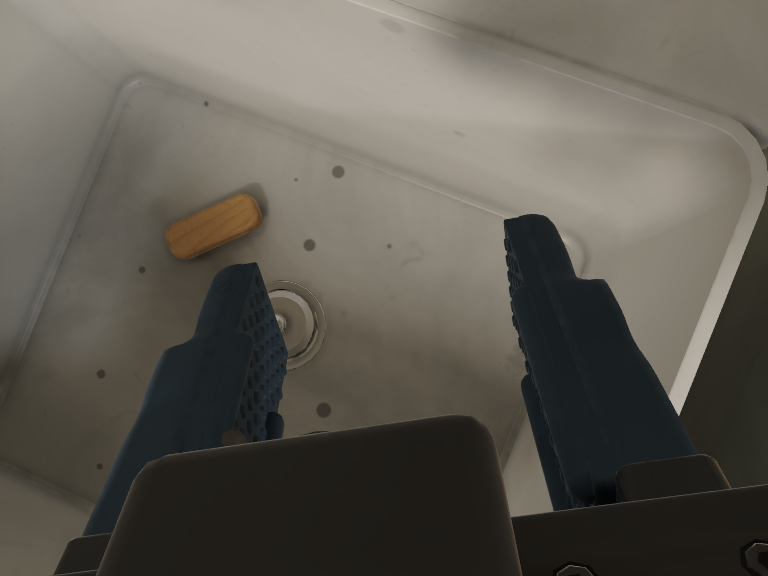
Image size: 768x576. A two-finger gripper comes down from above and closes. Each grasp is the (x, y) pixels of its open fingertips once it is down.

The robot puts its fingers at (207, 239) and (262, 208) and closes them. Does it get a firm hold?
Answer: No

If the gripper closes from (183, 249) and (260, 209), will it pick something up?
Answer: No

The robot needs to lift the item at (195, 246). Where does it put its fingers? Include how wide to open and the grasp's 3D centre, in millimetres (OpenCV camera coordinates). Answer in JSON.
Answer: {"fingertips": [[210, 203], [231, 255]], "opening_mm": 58, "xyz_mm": [-164, -59, 672]}

